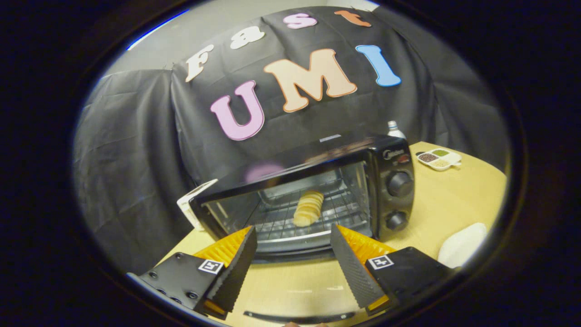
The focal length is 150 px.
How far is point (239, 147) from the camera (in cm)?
71.4
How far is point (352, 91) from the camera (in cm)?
52.6
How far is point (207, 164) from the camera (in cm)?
77.4
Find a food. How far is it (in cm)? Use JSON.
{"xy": [308, 208], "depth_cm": 24.6}
